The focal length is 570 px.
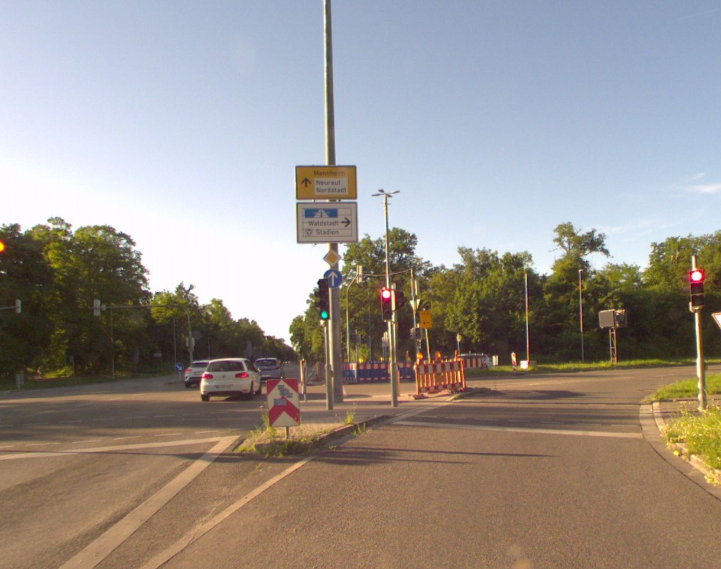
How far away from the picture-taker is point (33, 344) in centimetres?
6675

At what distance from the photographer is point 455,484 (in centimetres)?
634

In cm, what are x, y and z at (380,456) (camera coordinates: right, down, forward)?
(32, 248, 812)

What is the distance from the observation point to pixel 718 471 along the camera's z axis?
636cm

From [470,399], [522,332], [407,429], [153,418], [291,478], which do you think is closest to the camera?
[291,478]

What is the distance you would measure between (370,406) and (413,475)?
29.0ft

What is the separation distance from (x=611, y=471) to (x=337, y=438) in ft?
14.9

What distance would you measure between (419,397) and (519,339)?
4986 cm

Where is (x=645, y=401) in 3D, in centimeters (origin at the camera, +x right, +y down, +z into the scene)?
(798, 322, 1533)

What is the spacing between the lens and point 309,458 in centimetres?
794

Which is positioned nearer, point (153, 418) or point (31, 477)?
point (31, 477)

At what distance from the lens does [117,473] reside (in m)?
7.49

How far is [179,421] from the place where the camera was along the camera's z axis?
1350 centimetres

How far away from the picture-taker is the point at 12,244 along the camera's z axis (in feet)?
203

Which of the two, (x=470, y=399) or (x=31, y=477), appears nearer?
(x=31, y=477)

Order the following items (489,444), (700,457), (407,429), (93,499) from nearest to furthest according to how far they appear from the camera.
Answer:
(93,499) < (700,457) < (489,444) < (407,429)

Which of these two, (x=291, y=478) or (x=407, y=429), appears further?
(x=407, y=429)

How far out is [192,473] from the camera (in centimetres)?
732

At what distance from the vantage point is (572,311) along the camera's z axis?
218 feet

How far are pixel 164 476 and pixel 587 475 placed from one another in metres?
5.25

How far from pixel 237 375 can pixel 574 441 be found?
41.6ft

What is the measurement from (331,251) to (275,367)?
16803mm

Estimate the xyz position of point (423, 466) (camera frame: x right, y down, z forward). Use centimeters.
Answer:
(84, 237, 727)
